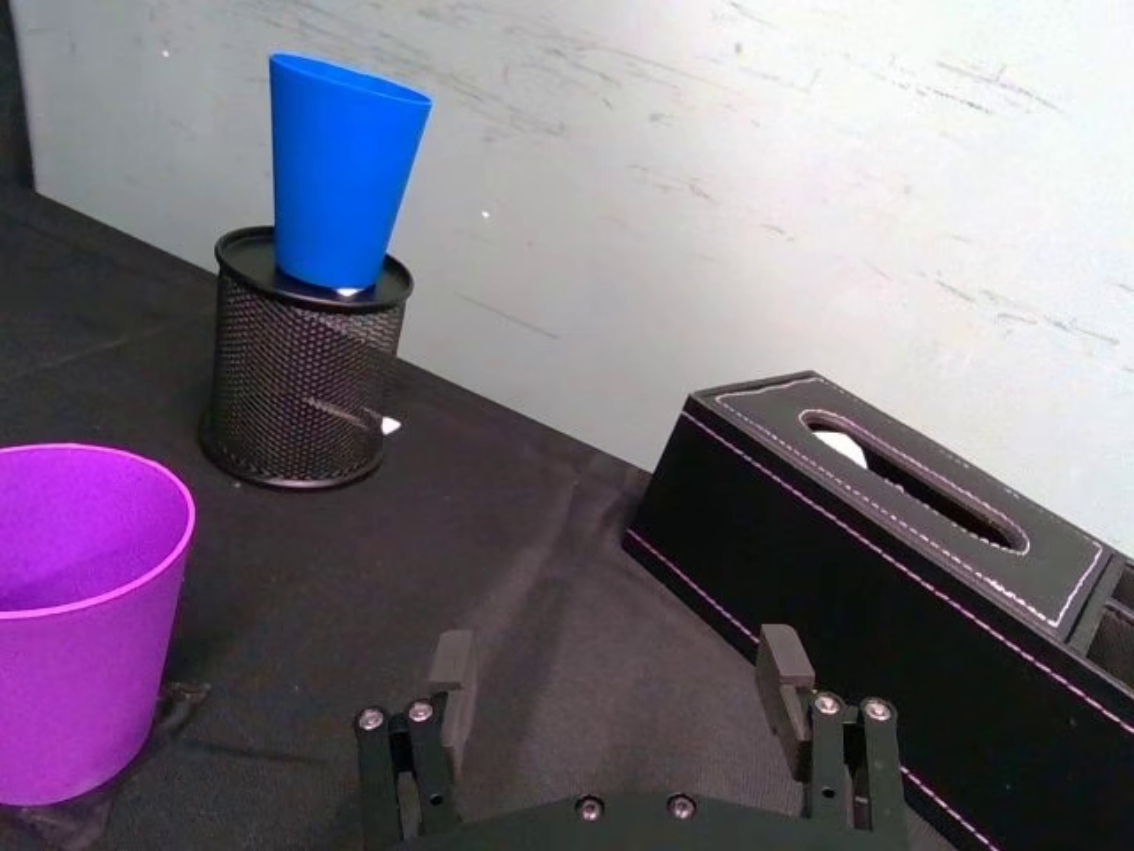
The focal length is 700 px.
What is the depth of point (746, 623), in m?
0.32
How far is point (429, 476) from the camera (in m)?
0.37
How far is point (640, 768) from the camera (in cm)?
25.5
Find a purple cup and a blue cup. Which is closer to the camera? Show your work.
Purple cup: at (96, 518), depth ≈ 19.6 cm
Blue cup: at (348, 124), depth ≈ 25.8 cm
Compare the depths: 19.6 < 25.8
Answer: purple cup
